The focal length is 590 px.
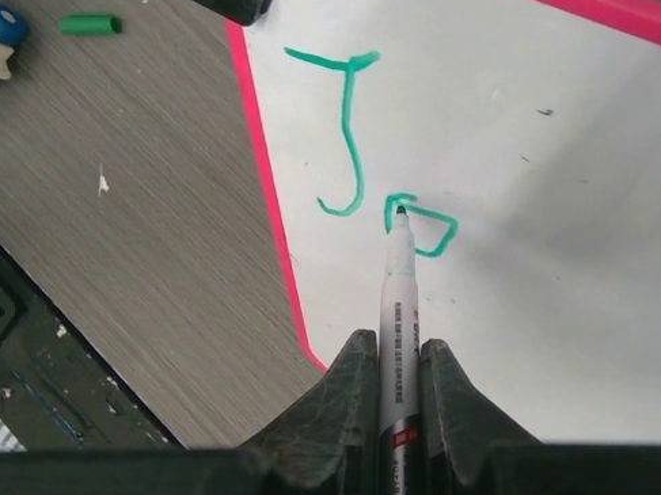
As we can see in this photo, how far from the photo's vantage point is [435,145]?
0.541 feet

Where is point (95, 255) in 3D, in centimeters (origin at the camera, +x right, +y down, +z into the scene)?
(-16.8, 0.7, 45.3)

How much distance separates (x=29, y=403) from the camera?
48.3 cm

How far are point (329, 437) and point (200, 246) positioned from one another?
1.131 ft

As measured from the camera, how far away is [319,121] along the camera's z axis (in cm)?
18.7

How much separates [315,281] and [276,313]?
129 mm

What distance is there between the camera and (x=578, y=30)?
11.6 cm

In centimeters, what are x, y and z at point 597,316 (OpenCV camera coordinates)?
(8.7, 2.2, 18.1)

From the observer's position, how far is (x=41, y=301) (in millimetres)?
474

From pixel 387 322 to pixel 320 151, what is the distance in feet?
0.25

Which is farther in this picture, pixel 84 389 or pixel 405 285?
pixel 84 389

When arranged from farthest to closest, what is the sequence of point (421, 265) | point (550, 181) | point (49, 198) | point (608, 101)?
point (49, 198), point (421, 265), point (550, 181), point (608, 101)

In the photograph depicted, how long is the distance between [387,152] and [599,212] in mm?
65

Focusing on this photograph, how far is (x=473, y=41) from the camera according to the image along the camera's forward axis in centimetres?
13.3

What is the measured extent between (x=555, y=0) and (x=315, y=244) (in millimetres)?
152

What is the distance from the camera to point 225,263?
1.347ft

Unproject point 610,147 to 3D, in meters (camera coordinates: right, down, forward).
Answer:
(0.066, -0.024, 0.132)

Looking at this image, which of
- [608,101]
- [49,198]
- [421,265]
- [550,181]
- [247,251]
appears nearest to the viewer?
[608,101]

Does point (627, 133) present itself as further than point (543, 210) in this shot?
No

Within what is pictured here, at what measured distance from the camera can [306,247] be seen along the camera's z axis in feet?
0.84

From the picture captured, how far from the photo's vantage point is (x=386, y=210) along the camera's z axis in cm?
20.3

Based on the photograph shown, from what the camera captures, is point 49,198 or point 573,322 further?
point 49,198

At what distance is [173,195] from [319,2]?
0.29m
